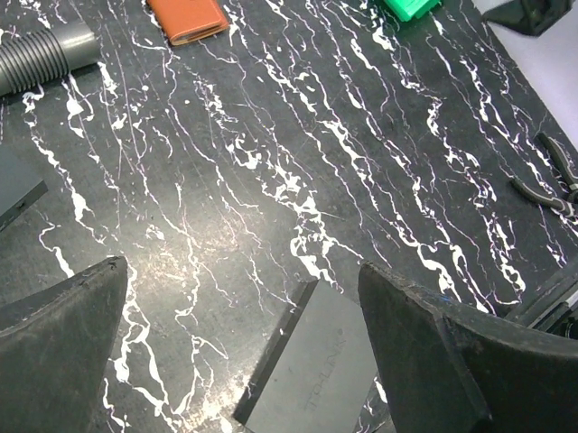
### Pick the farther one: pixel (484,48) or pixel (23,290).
pixel (484,48)

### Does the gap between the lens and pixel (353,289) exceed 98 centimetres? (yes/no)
no

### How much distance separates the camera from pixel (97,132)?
39.1 centimetres

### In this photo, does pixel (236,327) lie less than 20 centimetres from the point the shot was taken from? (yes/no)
no

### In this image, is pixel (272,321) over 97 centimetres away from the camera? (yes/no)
no

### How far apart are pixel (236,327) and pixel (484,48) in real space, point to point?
61.3 centimetres

